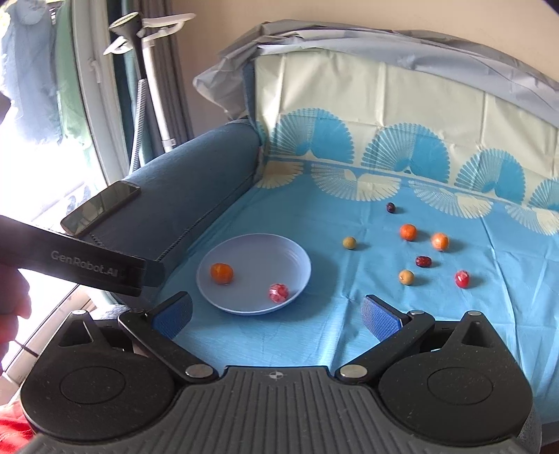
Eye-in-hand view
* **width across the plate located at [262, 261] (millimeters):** 196
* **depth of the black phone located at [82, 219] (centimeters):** 35.4
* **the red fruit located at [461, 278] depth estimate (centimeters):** 38.2
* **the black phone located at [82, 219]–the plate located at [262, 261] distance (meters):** 0.339
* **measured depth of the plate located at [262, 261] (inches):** 19.1
